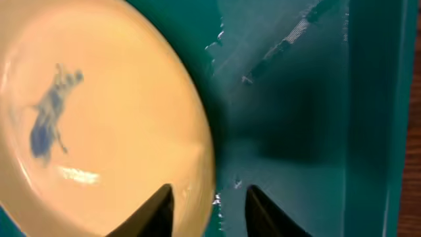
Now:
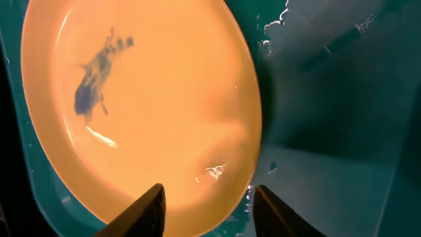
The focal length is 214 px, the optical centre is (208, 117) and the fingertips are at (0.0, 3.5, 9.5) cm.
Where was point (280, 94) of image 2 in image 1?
[231, 107]
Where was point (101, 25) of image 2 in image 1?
[47, 63]
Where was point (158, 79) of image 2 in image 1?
[113, 109]
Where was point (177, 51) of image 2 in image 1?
[127, 80]
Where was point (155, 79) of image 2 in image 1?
[110, 110]
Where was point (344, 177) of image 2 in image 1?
[304, 179]
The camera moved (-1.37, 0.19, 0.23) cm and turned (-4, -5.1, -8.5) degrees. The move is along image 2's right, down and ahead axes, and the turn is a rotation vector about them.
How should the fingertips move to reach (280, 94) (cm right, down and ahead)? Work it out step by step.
Match in image 1: (231, 107)
Lens distortion: small
Without the rotation = (231, 107) rotated by (4, 5.1, 8.5) degrees = (253, 97)
Disparity in x = 253 - 280 = -27 px
Pixels from centre = 253 - 208 = 45 px
Depth = (focal length × move right - pixels from centre × move ahead) / disparity = (214 × (-1.37) - 45 × 0.23) / (-27) = (-293.18 - 10.35) / (-27) = -303.53 / (-27) = 11.2 cm
Right of the camera = (x - centre x) × depth / focal length = (280 - 208) × 11.2 / 214 = 3.8 cm
Down from the camera = (y - centre y) × depth / focal length = (94 - 117) × 11.2 / 214 = -1.2 cm
Offset = (right, down, depth) - fingertips = (3.8, -1.2, 11.2) - (0.0, 3.5, 9.5) = (3.8, -4.7, 1.7) cm
If I closed now, would that point be between the fingertips? no
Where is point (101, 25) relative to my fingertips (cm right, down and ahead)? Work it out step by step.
Match in image 1: (47, 63)
Lens distortion: small
Without the rotation = (47, 63) rotated by (4, 5.1, 8.5) degrees = (82, 29)
Disparity in x = 82 - 101 = -19 px
Pixels from centre = 82 - 208 = -126 px
Depth = (focal length × move right - pixels from centre × move ahead) / disparity = (214 × (-1.37) - (-126) × 0.23) / (-19) = (-293.18 - (-28.98)) / (-19) = -264.2 / (-19) = 13.9 cm
Right of the camera = (x - centre x) × depth / focal length = (101 - 208) × 13.9 / 214 = -7.0 cm
Down from the camera = (y - centre y) × depth / focal length = (25 - 117) × 13.9 / 214 = -6.0 cm
Offset = (right, down, depth) - fingertips = (-7.0, -6.0, 13.9) - (0.0, 3.5, 9.5) = (-7.0, -9.5, 4.4) cm
If I closed now, would that point be between the fingertips? no
